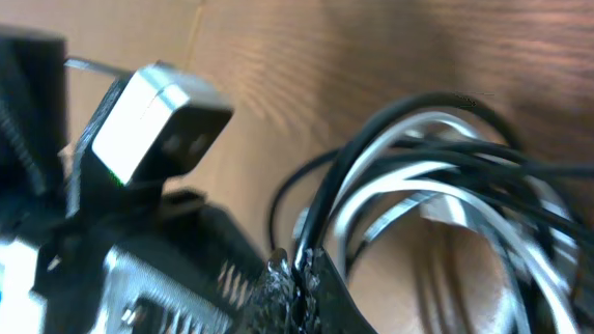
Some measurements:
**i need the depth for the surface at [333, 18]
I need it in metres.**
about 0.281 m

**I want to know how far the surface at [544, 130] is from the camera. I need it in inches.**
about 5.4 in

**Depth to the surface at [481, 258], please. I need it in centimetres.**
about 15.1 cm

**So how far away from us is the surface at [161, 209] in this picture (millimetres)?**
about 158 mm

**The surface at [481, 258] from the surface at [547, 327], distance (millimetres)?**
about 35 mm

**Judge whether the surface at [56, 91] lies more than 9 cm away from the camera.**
yes

